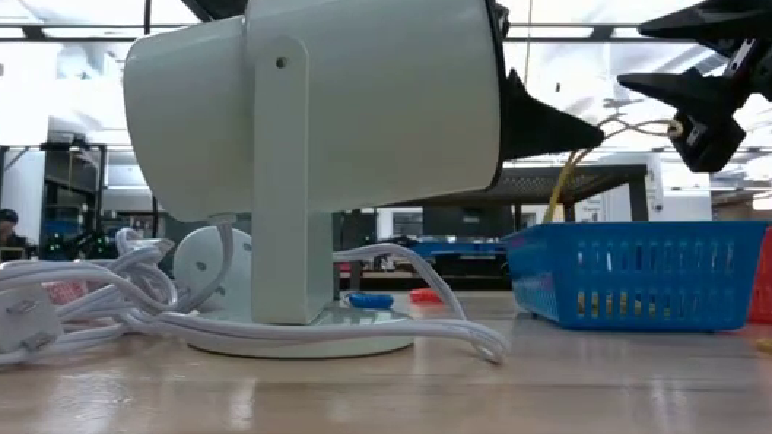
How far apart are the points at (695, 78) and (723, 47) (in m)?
0.05
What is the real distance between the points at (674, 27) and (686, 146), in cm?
12.7
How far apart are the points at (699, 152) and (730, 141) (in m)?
0.04
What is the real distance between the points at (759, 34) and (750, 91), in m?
0.06
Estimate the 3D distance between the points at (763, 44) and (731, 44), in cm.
3.3
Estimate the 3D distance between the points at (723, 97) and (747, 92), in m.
0.01
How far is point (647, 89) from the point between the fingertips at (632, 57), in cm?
2.8
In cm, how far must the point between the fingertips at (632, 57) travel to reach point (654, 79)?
3.1
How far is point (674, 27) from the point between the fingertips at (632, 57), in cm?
3.2
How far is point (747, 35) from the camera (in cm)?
31.7
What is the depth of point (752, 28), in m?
0.31
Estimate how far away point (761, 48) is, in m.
0.34
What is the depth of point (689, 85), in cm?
36.9
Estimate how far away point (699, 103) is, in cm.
35.6
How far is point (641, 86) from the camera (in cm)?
36.6
